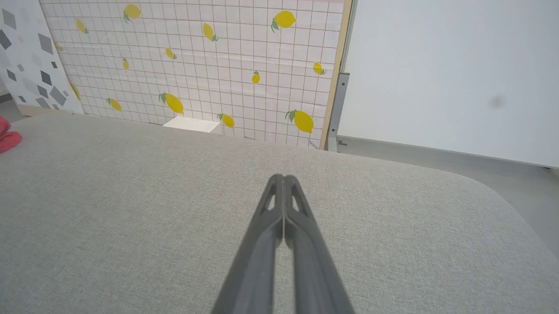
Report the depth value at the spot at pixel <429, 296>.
22.5 centimeters from the camera.

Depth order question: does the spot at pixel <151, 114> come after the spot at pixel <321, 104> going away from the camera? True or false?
True

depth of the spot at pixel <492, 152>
Around 102.9 centimeters.

